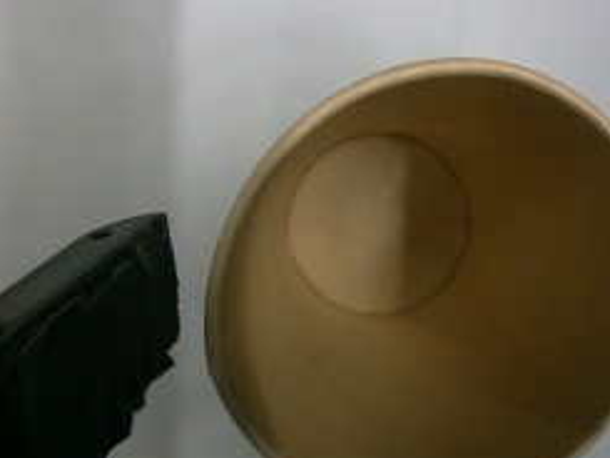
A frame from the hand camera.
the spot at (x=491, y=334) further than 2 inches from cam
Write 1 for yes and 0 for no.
1
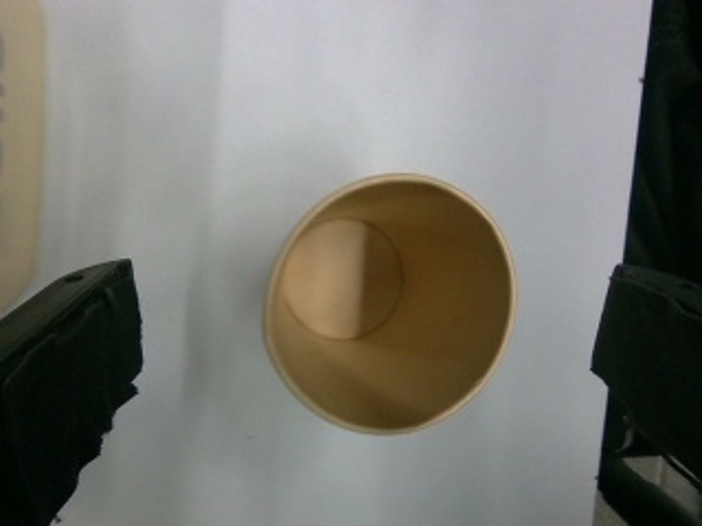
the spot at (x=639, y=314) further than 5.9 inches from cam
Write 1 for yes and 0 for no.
0
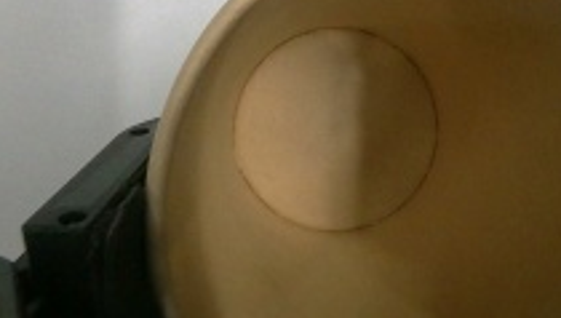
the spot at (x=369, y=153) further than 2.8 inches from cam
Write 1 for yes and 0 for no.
1
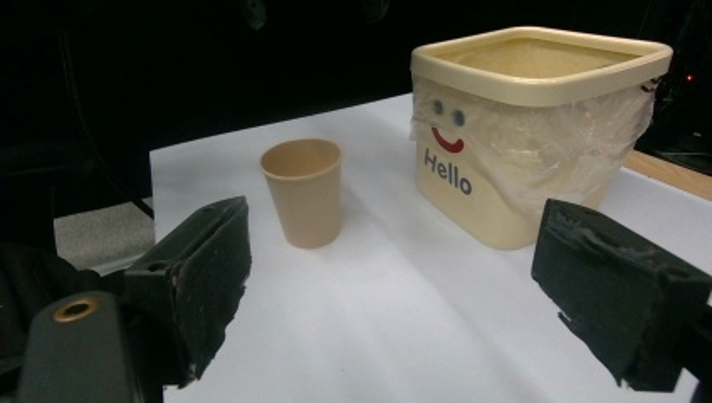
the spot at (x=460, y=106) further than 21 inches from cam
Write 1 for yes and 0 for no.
0
